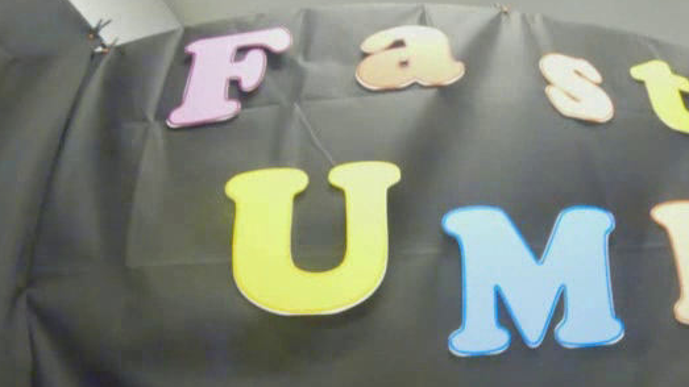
I'd like the distance from the camera to the point at x=497, y=232. Use millimeters.
800 millimeters
Verify: the point at x=154, y=246 has smaller depth from the camera than the point at x=427, y=33.
yes
Which one's further back, the point at x=386, y=177 or the point at x=426, y=344?
the point at x=386, y=177
